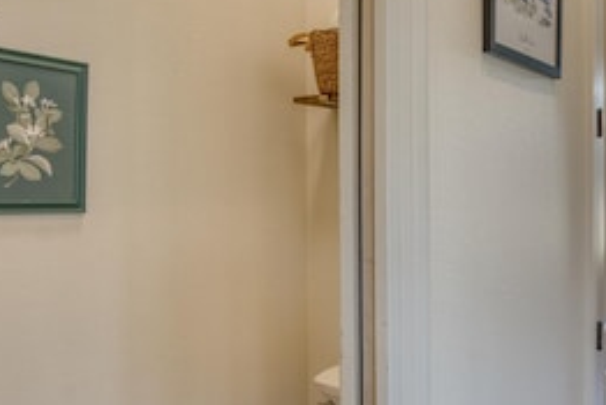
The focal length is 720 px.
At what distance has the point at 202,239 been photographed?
7.12 feet

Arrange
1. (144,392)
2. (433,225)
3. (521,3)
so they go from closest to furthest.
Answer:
(433,225) < (521,3) < (144,392)

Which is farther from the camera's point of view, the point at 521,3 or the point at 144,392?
the point at 144,392

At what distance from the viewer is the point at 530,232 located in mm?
1620

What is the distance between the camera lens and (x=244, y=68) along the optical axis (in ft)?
7.54

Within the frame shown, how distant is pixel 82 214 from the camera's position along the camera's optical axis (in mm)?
1892

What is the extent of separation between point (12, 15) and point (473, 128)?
108cm

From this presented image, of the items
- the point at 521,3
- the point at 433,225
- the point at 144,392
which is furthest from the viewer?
the point at 144,392

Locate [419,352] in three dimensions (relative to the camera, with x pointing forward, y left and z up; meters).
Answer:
(1.23, -0.21, -0.26)

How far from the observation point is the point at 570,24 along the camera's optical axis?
6.04ft

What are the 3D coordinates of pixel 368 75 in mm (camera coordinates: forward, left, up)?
(1234, -119, 219)

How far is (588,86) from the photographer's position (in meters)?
1.95

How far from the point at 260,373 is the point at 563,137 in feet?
3.98

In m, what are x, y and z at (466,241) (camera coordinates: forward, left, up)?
(1.35, -0.32, -0.08)

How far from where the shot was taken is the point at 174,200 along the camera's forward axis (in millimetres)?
2104

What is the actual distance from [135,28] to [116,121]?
0.84 ft

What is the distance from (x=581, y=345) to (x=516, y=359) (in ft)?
1.56

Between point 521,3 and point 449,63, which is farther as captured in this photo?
point 521,3

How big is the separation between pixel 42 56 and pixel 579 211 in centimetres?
141

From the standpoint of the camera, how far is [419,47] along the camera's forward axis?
1.22m

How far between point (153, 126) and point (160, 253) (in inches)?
13.7

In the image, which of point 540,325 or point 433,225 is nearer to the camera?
point 433,225

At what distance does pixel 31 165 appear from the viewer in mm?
1790
